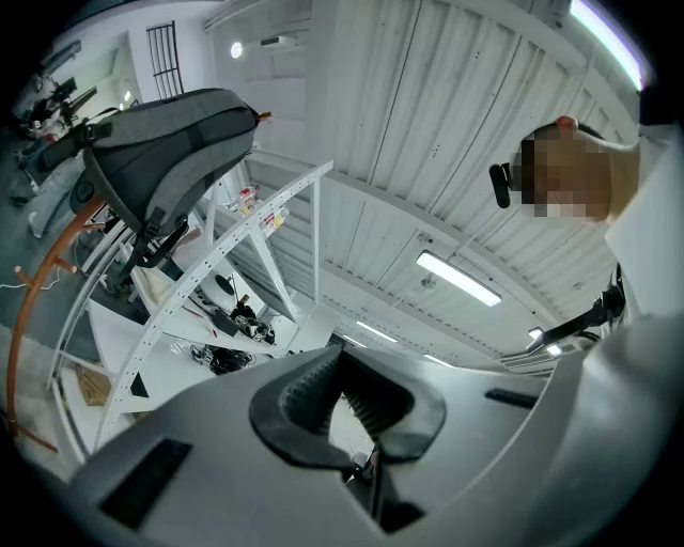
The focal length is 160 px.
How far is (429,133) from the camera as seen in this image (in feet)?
3.48

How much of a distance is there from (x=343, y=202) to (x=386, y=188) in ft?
2.18

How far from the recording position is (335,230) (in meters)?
2.75

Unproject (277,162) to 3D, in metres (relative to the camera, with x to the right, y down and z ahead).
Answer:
(-0.386, -0.701, 0.887)

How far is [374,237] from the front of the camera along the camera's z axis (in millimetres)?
2431

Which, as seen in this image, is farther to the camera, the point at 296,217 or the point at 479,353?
the point at 479,353

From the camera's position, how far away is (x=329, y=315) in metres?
5.25

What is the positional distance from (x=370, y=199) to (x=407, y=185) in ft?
1.49

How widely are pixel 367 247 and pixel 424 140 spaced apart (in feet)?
5.77

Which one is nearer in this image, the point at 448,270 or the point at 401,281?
the point at 448,270

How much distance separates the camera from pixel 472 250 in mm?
1583

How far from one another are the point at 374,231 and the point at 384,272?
3.124 feet

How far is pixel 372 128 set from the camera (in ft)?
4.17

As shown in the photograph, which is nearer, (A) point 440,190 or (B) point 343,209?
(A) point 440,190

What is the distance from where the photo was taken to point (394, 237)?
7.315ft

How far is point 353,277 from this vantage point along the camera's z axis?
3597 mm

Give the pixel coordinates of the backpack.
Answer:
[161, 151]

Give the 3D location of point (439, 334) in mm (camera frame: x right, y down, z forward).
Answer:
(2455, 1508, 3408)
